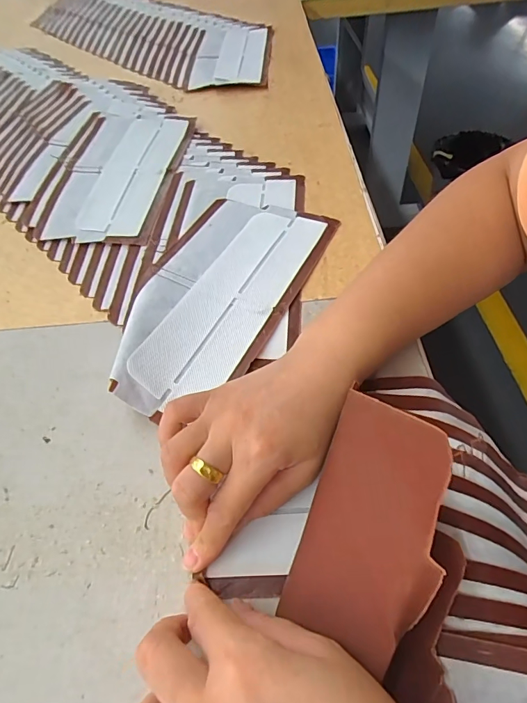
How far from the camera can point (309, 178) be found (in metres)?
0.445

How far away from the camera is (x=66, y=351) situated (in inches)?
13.31

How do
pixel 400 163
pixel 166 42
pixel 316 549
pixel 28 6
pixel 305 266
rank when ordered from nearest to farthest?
pixel 316 549 < pixel 305 266 < pixel 166 42 < pixel 28 6 < pixel 400 163

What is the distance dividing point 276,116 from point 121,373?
1.354ft

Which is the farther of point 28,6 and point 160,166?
point 28,6

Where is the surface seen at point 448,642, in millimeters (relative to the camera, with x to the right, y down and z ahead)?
(84, 131, 190)

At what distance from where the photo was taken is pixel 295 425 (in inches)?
8.88

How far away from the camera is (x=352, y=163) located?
0.455 m

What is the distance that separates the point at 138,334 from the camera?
315mm

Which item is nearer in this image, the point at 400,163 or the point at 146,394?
the point at 146,394

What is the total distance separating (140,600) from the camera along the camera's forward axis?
228mm

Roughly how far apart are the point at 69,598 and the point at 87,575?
13mm

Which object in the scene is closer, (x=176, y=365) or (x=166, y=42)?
(x=176, y=365)

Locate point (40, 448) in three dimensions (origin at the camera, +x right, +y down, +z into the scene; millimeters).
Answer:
(-153, 66, 289)

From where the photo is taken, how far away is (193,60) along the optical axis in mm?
657

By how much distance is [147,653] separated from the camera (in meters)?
0.170

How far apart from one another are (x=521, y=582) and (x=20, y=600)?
265 mm

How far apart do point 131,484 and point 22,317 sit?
0.195 metres

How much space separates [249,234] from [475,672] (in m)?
0.344

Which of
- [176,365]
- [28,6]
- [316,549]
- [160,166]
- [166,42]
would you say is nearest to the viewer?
[316,549]

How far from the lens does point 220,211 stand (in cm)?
41.1

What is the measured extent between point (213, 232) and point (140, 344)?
14.1 cm

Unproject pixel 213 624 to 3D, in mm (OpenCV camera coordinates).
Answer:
(-21, 113, 175)
